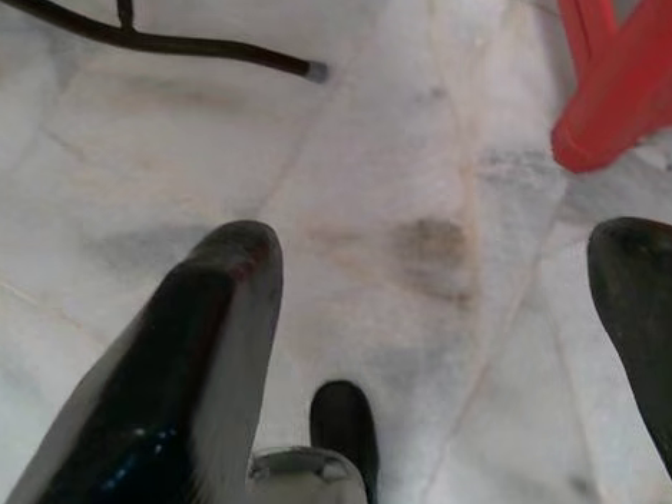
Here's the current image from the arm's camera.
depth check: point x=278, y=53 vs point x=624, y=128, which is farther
Point x=278, y=53
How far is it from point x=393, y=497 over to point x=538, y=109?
0.487 metres
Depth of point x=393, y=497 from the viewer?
0.650 metres
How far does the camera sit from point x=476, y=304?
0.671 metres
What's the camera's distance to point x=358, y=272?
0.689 metres
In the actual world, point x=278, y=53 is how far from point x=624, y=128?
0.400 metres
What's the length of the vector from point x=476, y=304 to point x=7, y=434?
0.566 metres
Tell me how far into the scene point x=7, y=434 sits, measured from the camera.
0.704 metres
